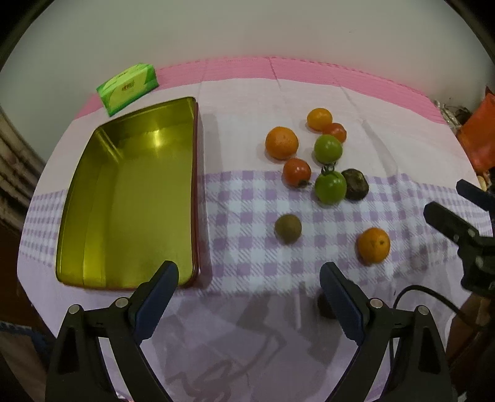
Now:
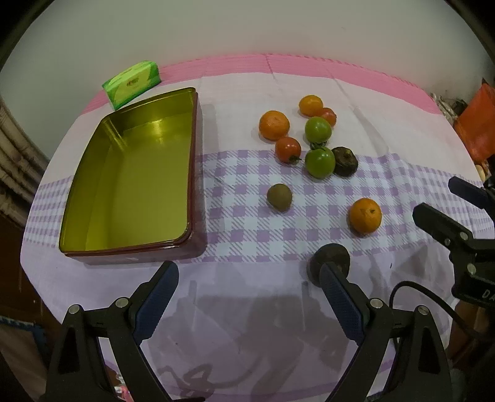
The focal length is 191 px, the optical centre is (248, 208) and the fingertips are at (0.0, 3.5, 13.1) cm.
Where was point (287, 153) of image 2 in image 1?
[296, 178]
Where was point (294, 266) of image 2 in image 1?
[302, 301]
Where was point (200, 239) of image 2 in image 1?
[204, 272]
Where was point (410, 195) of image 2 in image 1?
[417, 219]
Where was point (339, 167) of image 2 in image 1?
[350, 192]
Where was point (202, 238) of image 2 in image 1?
[207, 271]
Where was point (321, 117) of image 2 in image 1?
[332, 135]
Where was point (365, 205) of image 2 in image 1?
[375, 237]
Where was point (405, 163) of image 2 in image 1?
[414, 184]
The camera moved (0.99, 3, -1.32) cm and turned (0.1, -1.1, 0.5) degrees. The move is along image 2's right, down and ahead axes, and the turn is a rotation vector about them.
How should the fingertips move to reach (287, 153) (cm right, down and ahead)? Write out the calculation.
Same point in image 1: (296, 178)
Lens distortion: small
Corrected for the turn = (296, 178) rotated by (-0.1, 1.1, -0.5) degrees = (300, 178)
Shift in y = 178 - 153 = 25 px
Pixels from centre = 178 - 208 = -30 px
Depth = (focal length · move down - pixels from centre · move ahead) / shift = (191 · 3 - (-30) · (-1.32)) / 25 = (573 - 39.6) / 25 = 533.4 / 25 = 21.3 cm
Right of the camera ≈ 4.6 cm
Down from the camera ≈ -6.4 cm
From the fingertips = (right, down, depth) - fingertips = (4.6, -6.4, 21.3) - (0.0, 3.5, 13.1) = (4.6, -9.9, 8.2) cm
Between the fingers? no
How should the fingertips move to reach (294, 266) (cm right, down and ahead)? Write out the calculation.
Same point in image 1: (302, 301)
Lens distortion: too large to triangulate
Estimated depth ≈ 16.8 cm
Right of the camera ≈ 4.3 cm
Down from the camera ≈ 5.4 cm
From the fingertips = (right, down, depth) - fingertips = (4.3, 5.4, 16.8) - (0.0, 3.5, 13.1) = (4.3, 1.9, 3.7) cm
Between the fingers? no
